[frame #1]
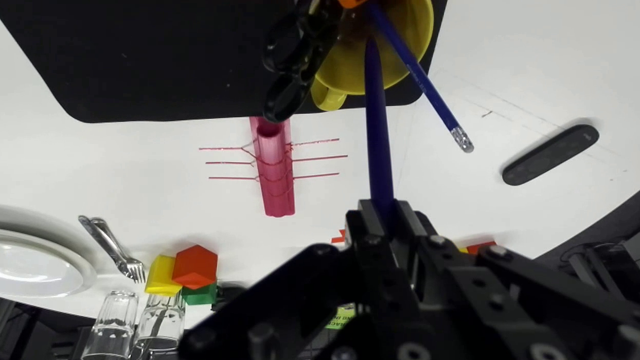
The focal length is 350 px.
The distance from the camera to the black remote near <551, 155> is 457 millimetres.
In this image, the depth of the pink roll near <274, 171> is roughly 414 millimetres.
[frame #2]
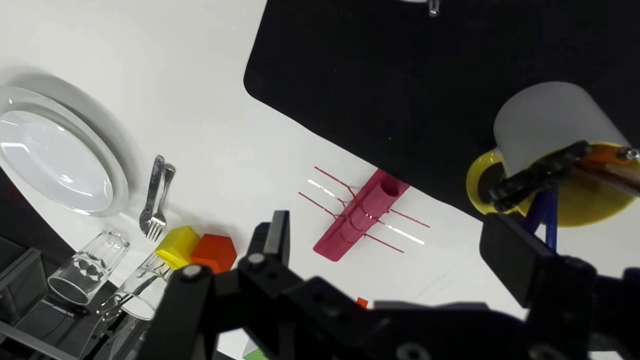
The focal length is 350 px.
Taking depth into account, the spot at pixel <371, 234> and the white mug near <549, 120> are 269 millimetres apart.
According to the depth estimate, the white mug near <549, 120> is 271 millimetres from the camera.
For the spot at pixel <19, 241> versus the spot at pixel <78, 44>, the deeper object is the spot at pixel <19, 241>.
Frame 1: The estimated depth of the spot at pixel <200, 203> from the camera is 494 millimetres.
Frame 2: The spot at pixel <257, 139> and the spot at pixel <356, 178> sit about 132 millimetres from each other.
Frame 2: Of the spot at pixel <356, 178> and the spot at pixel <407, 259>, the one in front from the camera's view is the spot at pixel <356, 178>.
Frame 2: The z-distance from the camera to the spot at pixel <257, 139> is 436 millimetres.
